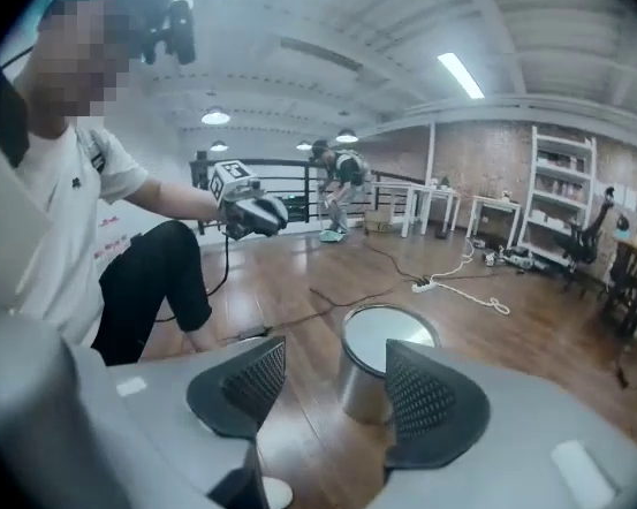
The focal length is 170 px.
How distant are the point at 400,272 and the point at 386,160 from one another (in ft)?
13.086

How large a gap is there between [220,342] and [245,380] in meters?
0.768

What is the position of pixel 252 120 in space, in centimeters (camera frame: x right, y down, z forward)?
(-189.1, -368.4, 405.7)

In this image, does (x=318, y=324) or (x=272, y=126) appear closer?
(x=318, y=324)

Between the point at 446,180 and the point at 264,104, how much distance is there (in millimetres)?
4290

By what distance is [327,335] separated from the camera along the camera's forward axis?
27.64 inches

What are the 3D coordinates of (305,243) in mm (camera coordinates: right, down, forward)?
(-138, -119, 1879)

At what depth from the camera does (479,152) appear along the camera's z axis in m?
2.104

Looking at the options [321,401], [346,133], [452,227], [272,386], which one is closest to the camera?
[272,386]

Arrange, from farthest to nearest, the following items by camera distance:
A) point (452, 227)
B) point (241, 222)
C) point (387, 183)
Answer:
point (452, 227)
point (387, 183)
point (241, 222)

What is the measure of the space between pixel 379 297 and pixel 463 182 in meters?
3.296

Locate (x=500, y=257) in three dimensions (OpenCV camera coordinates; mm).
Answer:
(2052, 21, 1368)

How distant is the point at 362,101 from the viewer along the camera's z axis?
3159 mm

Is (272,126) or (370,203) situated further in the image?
(272,126)

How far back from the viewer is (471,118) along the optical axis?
1984 mm

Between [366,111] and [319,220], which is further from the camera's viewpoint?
[366,111]

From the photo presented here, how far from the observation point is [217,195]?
1.116 feet

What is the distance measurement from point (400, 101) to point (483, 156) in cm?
209.2

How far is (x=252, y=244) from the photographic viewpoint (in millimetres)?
1839

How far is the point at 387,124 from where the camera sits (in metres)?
3.686

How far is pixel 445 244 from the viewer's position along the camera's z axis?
1.898 m

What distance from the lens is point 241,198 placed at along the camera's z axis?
33.4cm

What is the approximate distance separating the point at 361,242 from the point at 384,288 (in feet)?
3.109
